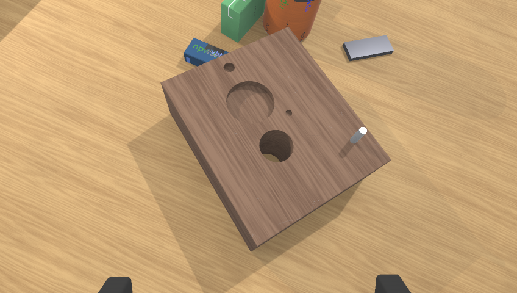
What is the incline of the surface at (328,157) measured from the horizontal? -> 0 deg
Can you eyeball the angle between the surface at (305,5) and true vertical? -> 0 deg
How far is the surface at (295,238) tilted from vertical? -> 90 deg
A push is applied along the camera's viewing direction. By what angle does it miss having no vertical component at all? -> 67 deg
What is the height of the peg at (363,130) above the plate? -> 2 cm
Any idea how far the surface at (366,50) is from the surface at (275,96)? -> 18 cm
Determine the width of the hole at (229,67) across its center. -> 1 cm
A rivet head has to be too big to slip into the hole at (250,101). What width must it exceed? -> 5 cm
